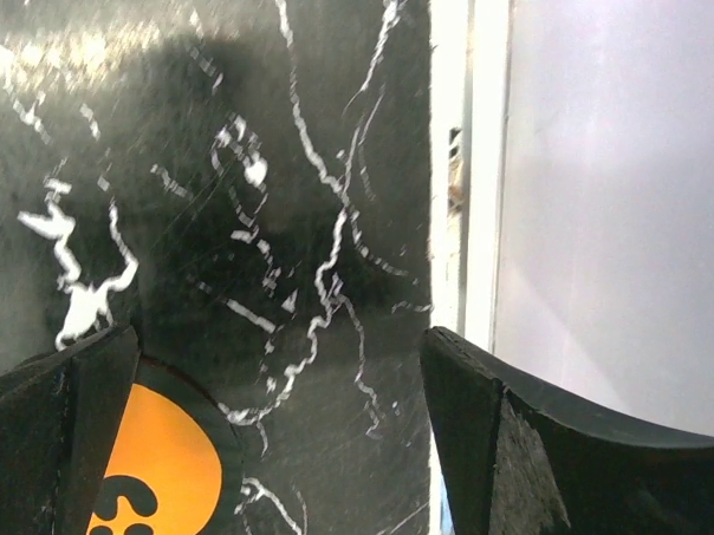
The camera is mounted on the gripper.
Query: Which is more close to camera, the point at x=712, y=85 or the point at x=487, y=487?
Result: the point at x=487, y=487
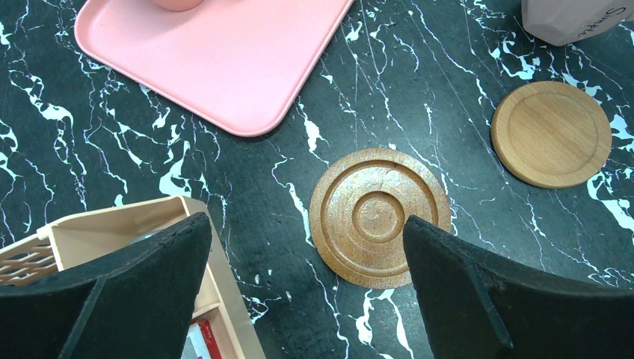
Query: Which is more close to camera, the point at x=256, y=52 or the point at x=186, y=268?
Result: the point at x=186, y=268
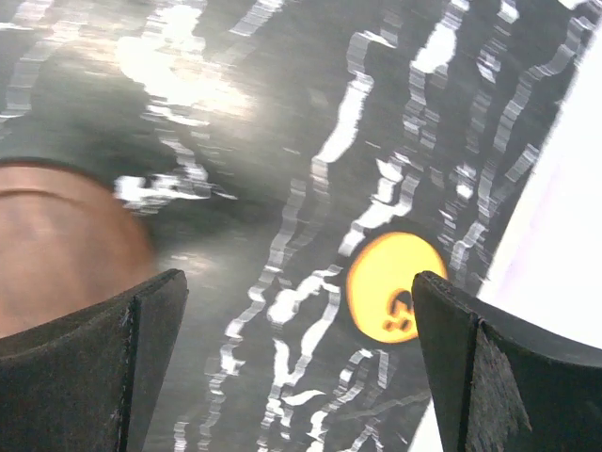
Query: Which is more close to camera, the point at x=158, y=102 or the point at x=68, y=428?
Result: the point at x=68, y=428
